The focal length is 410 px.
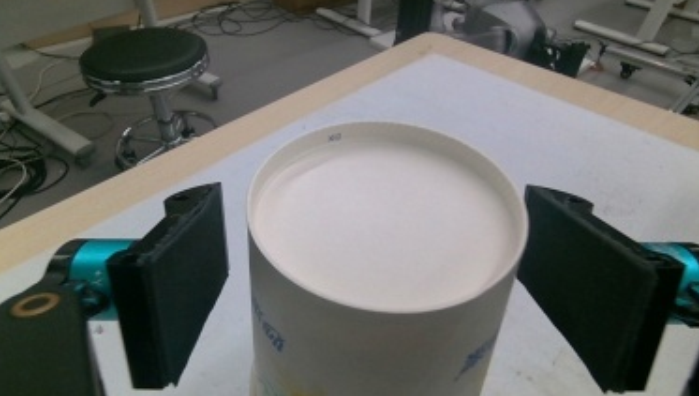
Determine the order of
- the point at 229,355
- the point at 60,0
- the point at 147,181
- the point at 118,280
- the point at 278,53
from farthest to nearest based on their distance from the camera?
the point at 278,53 > the point at 60,0 > the point at 147,181 > the point at 229,355 > the point at 118,280

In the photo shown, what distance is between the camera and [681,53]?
86.02 inches

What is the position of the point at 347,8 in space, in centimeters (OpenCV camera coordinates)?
(-1.4, -110.0, 236.7)

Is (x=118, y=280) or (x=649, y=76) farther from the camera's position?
(x=649, y=76)

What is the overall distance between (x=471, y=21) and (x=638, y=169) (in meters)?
1.716

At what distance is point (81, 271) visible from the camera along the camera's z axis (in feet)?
0.241

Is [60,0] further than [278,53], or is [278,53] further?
[278,53]

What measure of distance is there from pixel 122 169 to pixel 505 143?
1233 millimetres

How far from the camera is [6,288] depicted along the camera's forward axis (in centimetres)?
26.6

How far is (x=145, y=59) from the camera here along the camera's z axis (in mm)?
976

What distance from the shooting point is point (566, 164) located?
40.4 cm

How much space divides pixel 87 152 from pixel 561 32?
7.991 ft

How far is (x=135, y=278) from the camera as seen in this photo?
0.212 feet

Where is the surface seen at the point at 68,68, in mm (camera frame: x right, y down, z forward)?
(-1277, -588, 1787)

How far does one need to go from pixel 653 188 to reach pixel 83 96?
1897mm

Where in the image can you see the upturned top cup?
(385,261)

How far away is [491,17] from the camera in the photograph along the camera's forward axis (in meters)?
1.800

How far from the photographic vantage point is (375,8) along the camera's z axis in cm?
239.3
